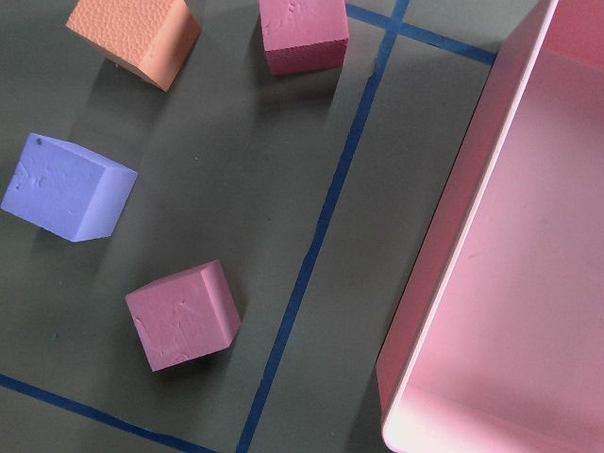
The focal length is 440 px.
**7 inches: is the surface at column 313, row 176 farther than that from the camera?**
Yes.

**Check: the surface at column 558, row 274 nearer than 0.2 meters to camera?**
No.

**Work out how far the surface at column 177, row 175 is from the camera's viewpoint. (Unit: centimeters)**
37.0 centimeters.

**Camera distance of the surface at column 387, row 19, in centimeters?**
36.0 centimeters.

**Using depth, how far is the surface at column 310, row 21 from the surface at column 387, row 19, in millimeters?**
88 millimeters.

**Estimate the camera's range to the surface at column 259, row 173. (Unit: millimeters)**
368 millimeters.

